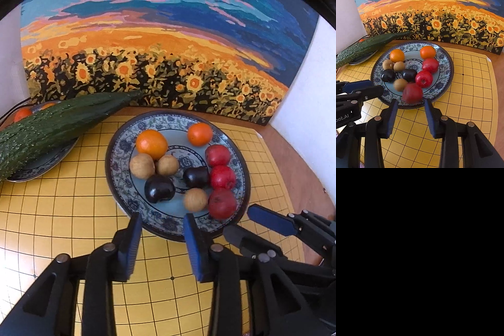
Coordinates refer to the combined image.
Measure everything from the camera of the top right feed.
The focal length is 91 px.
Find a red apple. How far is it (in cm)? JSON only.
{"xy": [412, 93], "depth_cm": 13.4}
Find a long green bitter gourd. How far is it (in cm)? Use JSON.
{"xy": [367, 47], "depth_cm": 22.3}
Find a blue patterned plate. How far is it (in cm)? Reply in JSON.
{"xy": [445, 64], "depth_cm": 17.8}
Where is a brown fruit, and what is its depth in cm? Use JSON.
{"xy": [400, 84], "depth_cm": 15.7}
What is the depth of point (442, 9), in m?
0.170
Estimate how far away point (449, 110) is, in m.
0.137
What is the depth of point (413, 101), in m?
0.136
